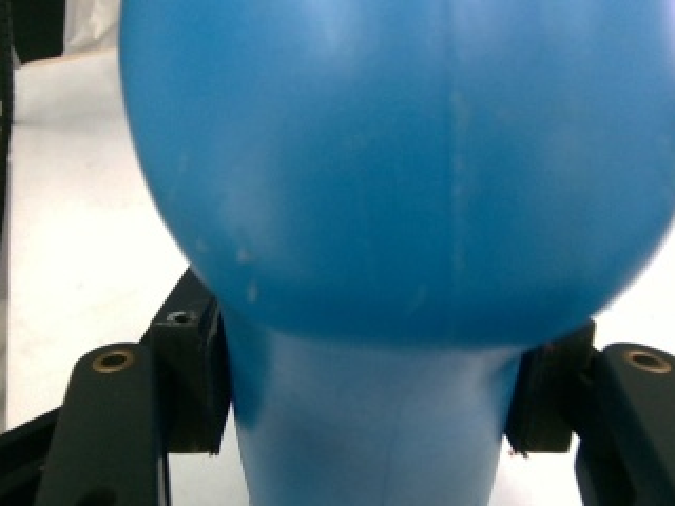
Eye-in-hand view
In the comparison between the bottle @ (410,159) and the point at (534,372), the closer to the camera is the bottle @ (410,159).
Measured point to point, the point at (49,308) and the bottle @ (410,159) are 27.4 cm apart.
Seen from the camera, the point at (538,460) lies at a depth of 19.9 cm.
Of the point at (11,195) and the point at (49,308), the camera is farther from the point at (11,195).
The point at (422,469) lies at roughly 7.3 cm from the camera.
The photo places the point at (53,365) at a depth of 22.4 cm.
